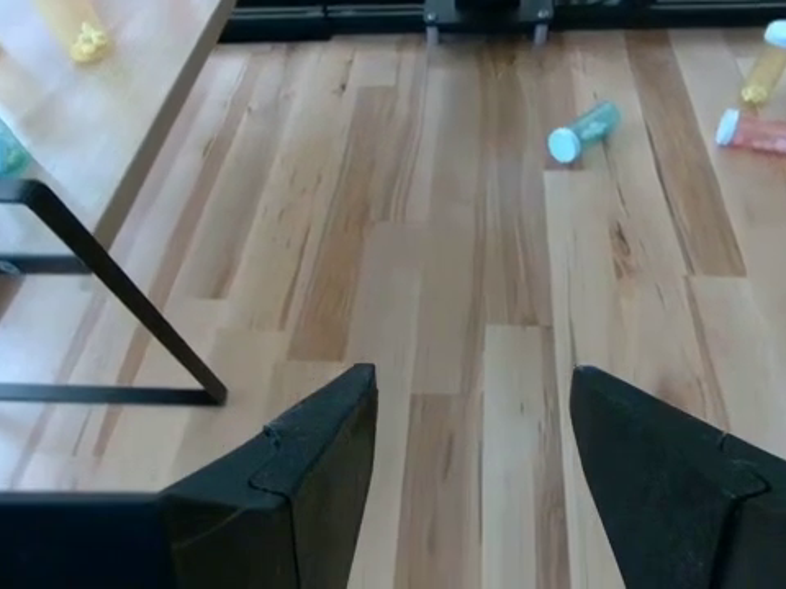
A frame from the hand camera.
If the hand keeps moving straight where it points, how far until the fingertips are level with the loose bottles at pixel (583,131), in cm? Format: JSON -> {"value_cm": 33.3}
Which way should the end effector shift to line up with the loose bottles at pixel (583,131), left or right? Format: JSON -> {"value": "right"}
